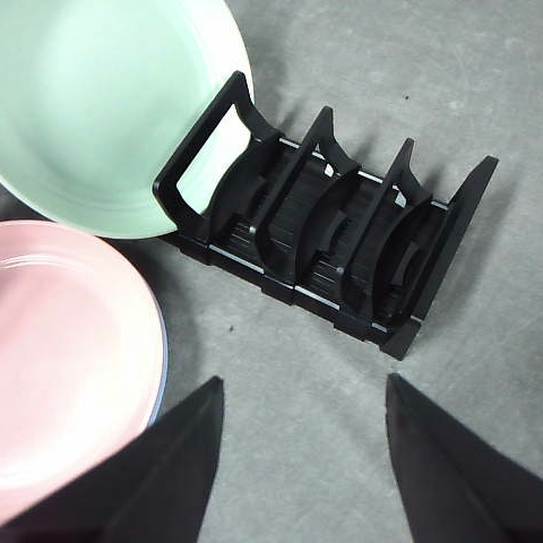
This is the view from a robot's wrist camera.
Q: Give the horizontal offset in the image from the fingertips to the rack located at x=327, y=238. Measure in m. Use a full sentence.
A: For the fingers to line up with the rack located at x=327, y=238, the hand should shift 0.018 meters to the right.
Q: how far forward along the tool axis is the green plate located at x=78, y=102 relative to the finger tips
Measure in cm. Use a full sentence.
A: Measured along the approach axis, the fingertips are short of the green plate located at x=78, y=102 by 24.3 centimeters.
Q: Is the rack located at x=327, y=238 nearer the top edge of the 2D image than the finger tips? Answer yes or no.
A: Yes.
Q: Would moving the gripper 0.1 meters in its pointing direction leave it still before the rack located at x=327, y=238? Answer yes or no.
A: Yes
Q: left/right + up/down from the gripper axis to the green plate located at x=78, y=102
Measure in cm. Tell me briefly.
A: Shift 14.4 centimeters to the left and 5.3 centimeters up.
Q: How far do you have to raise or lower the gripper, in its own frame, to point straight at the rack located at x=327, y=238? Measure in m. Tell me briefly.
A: Go 0.037 meters down.
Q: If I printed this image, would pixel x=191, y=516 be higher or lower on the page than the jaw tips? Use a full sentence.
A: Pixel x=191, y=516 is lower in the image.
